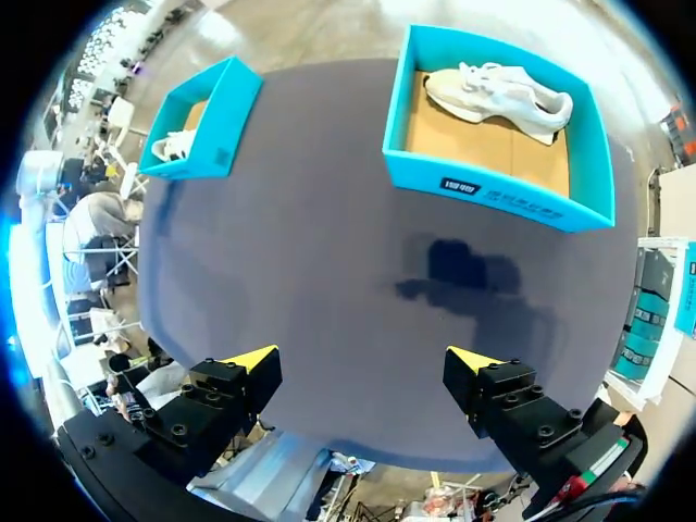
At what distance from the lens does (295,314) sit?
44.5cm

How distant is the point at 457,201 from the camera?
0.364m

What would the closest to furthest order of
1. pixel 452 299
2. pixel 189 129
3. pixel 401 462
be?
pixel 452 299 < pixel 401 462 < pixel 189 129

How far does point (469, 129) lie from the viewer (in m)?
0.340

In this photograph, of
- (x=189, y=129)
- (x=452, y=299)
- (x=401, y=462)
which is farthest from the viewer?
(x=189, y=129)

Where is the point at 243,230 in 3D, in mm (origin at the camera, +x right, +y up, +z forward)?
(-272, 84, 462)

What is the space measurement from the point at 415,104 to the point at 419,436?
27.68 inches

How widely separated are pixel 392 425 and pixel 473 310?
30.8 centimetres

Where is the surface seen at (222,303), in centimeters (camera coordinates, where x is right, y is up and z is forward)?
(-35.5, -9.2, 49.2)

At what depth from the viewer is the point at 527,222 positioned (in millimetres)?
336

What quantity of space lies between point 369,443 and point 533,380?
52.9cm

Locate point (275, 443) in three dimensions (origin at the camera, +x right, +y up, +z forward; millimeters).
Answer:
(-351, -704, 665)

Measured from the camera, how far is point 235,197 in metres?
0.463

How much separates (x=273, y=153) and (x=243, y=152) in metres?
0.101

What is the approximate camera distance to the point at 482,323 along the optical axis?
14.44 inches

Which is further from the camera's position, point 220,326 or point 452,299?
point 220,326

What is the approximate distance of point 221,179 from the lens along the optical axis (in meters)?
0.472

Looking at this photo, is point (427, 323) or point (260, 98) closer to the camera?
point (427, 323)

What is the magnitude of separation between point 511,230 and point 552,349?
271 mm

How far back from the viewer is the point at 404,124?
317 mm

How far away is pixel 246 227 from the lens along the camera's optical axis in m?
0.459

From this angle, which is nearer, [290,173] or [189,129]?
[290,173]

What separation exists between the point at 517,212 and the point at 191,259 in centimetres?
77.7
